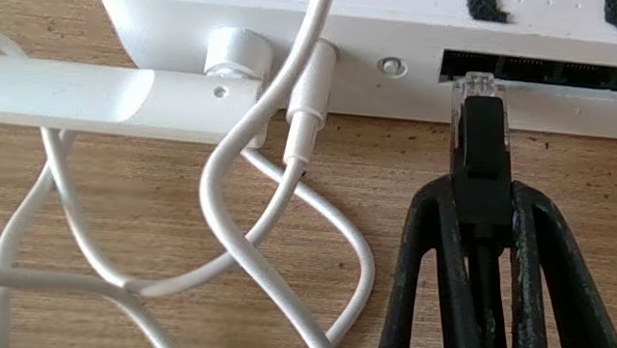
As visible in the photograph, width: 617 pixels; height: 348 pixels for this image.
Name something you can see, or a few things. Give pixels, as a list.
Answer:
- ethernet cable (480, 153)

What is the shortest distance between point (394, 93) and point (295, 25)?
2.9cm

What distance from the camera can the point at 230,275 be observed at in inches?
5.57

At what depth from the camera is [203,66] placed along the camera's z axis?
15.6 cm

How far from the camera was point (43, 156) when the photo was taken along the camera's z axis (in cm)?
16.0

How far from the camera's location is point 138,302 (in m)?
0.136

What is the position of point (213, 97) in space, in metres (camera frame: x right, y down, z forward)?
(-0.018, -0.015, 0.136)

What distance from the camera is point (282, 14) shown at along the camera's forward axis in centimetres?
13.8

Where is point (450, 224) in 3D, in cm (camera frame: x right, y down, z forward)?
(2.5, 0.9, 10.7)

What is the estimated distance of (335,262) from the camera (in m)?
0.141

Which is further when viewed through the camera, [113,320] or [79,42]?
[79,42]

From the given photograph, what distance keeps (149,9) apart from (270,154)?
0.041 m

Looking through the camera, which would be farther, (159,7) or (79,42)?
(79,42)

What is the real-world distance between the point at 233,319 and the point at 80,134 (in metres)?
0.061

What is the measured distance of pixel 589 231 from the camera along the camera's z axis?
0.138 metres

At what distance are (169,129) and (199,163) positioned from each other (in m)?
0.023

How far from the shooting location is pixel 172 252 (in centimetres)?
14.5

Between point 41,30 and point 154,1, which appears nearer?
point 154,1
